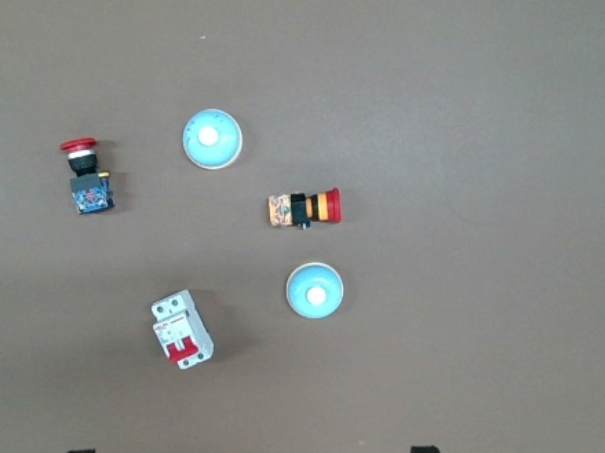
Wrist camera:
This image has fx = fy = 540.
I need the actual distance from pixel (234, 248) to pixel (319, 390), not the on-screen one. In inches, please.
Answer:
7.6
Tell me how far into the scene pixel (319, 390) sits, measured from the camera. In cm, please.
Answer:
61.2
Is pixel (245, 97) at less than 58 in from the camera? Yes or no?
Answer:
yes
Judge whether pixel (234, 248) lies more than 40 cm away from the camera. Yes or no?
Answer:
yes
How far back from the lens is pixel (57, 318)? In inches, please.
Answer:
23.6
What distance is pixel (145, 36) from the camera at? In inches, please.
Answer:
23.1
